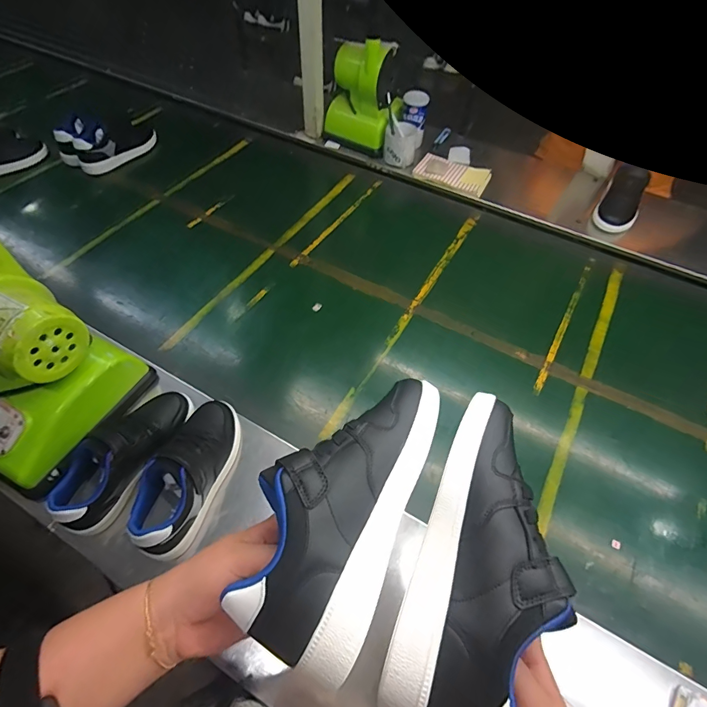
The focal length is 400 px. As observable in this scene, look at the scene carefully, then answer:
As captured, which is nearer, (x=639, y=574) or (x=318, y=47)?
(x=639, y=574)

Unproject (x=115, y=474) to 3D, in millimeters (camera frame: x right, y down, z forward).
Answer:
(-306, 156, 515)

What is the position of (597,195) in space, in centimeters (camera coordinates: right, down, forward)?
(65.2, -42.3, 107.2)

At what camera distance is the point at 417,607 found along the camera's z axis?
0.251 m

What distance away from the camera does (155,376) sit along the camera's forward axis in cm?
67.4

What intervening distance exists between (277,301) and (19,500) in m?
0.514

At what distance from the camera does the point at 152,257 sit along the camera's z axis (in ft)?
2.869

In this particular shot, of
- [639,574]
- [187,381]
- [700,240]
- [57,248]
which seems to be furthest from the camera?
[700,240]

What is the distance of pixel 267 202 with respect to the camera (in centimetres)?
104.5

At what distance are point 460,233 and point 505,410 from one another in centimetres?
72.9

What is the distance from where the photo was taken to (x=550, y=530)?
0.590 meters

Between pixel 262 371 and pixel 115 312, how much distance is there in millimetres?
311

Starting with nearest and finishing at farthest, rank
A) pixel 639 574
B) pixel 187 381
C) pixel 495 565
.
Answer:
pixel 495 565 < pixel 639 574 < pixel 187 381

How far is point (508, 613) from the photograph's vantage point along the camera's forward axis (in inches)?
9.40

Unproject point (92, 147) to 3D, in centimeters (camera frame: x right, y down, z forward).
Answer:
(-65.0, -51.3, 99.8)

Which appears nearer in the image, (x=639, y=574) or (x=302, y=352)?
(x=639, y=574)

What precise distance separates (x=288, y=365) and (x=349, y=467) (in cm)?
50.5

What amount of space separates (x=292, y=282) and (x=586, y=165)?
861 mm

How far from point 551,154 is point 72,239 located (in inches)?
49.81

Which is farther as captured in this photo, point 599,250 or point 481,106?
point 481,106

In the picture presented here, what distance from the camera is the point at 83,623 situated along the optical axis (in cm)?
26.3

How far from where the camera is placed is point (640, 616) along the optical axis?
534 millimetres

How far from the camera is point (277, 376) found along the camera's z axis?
769 millimetres
